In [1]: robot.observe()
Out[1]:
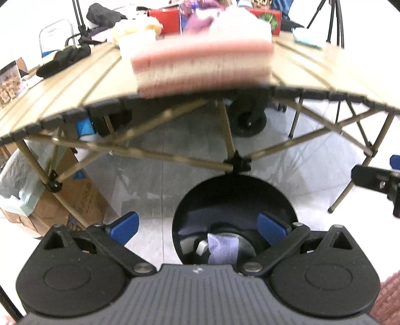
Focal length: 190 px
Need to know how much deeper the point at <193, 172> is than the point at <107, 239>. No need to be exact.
Close to 0.65 m.
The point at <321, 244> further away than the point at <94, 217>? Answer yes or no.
no
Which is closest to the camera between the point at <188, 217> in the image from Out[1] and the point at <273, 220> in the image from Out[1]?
The point at <273, 220> in the image from Out[1] is closer to the camera.
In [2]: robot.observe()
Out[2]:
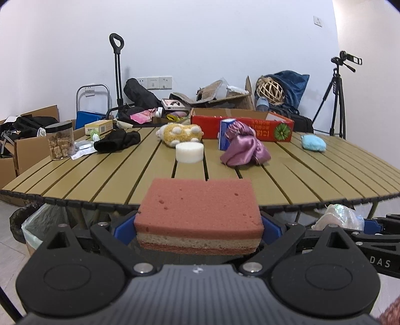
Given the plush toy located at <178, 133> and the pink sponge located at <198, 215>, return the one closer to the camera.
The pink sponge.
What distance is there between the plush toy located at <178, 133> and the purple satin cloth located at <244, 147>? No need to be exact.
approx 0.18 m
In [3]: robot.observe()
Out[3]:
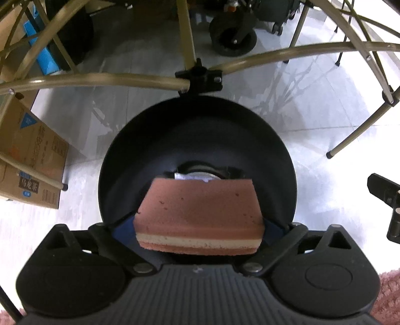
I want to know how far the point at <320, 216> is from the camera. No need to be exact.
That's 0.43 m.
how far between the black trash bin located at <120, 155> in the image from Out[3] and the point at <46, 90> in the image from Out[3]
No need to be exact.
Around 0.82 m, point to point.
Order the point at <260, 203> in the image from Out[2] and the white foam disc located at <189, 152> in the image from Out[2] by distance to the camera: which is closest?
Pretty sure it's the point at <260, 203> in the image from Out[2].
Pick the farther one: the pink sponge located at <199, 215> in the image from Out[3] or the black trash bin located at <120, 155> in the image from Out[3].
The black trash bin is more distant.
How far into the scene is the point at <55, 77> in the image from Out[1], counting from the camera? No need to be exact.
Approximately 0.25 m.
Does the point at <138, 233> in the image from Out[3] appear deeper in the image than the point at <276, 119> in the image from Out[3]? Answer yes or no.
no
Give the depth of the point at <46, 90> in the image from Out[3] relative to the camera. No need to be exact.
Maybe 0.61 m.
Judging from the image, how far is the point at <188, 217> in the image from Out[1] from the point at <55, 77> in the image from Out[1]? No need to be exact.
Close to 0.38 m.
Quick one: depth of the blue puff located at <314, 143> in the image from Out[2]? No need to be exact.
Roughly 0.48 m.
